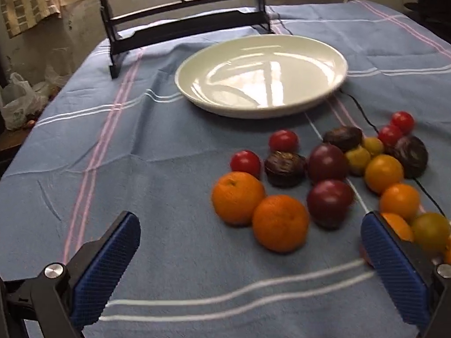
Of the white plate @ (257,76) and the dark brown wrinkled fruit @ (284,168), the more remote from the camera is the white plate.
The dark brown wrinkled fruit @ (284,168) has a width of 3.7 centimeters.
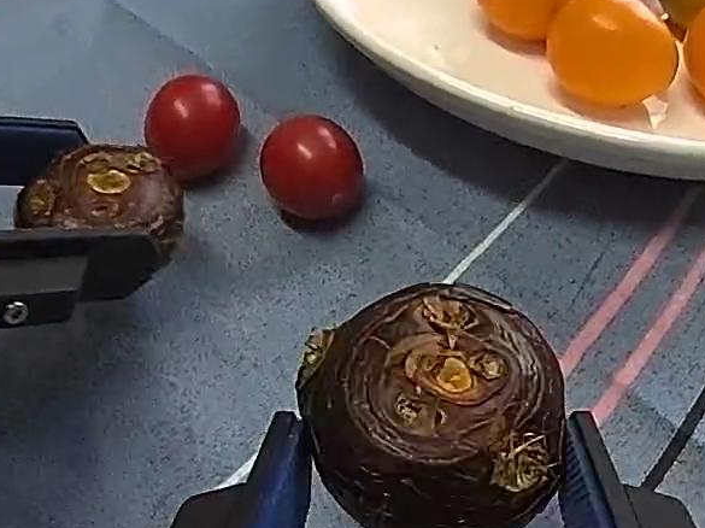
Of the red tomato @ (307,160) and the white oval plate @ (401,3), the more remote from the camera is the white oval plate.
The red tomato @ (307,160) has a width of 2.8 centimeters.
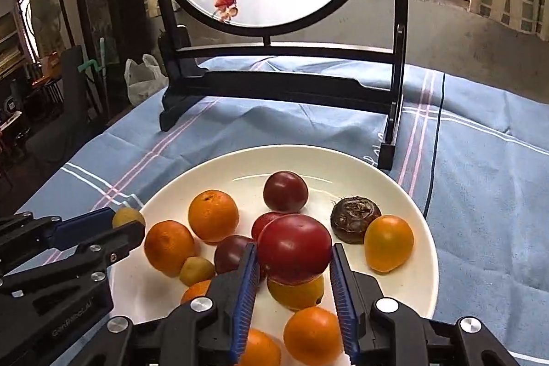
Of the red tomato @ (293,248) and the yellow-green round fruit @ (304,295), the more remote from the camera is the yellow-green round fruit.
